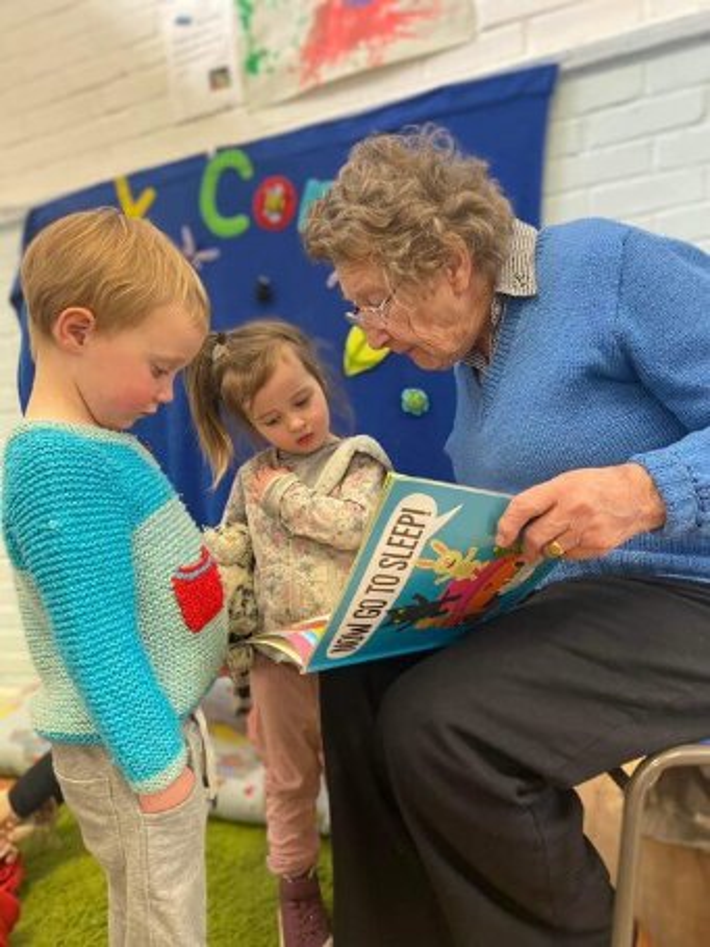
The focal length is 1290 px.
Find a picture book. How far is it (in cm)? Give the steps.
Position in the image: (415, 579)
Edge pixels: (275, 658), (511, 498)
Span in the image = √((511 - 275)² + (658 - 498)²) = 285 px
Real span ≈ 27.0 cm
Depth = focal length · real span / span in the image = 1290 · 27.0 / 285 = 122.2 cm
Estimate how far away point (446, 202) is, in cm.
134.3
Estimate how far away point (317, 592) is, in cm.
151.3
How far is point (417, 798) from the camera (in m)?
1.226
